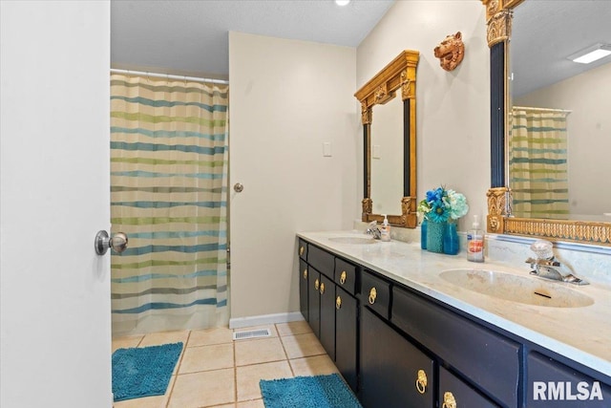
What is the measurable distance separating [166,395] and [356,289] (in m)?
1.20

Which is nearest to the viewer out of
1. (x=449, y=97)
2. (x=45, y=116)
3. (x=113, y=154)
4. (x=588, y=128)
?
(x=45, y=116)

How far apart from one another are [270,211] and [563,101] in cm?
197

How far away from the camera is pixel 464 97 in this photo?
1481 millimetres

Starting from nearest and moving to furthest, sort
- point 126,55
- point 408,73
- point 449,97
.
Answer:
point 449,97
point 408,73
point 126,55

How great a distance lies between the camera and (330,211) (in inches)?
106

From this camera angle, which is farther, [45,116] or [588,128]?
[588,128]

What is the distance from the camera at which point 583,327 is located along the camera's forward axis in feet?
1.97

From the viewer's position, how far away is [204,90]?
253 cm

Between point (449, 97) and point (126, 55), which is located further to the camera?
point (126, 55)

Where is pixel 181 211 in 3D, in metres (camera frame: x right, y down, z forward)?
(-1.03, 0.06, 2.48)

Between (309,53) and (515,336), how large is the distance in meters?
2.60

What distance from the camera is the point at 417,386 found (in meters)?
0.94

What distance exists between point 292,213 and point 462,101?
1546 millimetres

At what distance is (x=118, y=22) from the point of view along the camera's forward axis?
2.28m

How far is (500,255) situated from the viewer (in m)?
1.26

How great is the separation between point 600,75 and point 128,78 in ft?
9.27

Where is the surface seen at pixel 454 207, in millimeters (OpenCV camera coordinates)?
(722, 18, 1436)

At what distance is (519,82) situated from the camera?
3.95 ft

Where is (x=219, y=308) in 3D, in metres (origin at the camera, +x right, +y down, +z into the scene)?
(-0.74, 0.89, 2.54)

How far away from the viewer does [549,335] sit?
56 cm

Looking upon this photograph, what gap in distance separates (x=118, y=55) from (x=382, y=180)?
267 centimetres

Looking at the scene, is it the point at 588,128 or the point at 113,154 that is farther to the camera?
the point at 113,154
